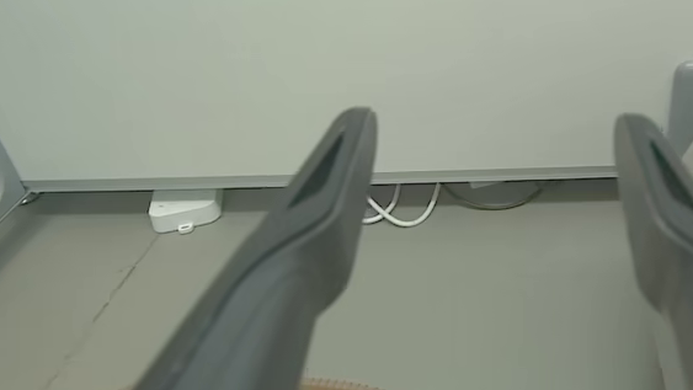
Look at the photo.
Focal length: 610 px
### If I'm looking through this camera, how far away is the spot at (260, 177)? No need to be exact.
89 cm

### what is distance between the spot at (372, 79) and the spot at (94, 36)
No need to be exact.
34 cm

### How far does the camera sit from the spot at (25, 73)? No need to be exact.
86 cm

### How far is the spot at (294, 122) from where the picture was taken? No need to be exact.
82 cm

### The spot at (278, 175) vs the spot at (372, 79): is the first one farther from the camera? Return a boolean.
True

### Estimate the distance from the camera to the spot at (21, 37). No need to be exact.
82 cm

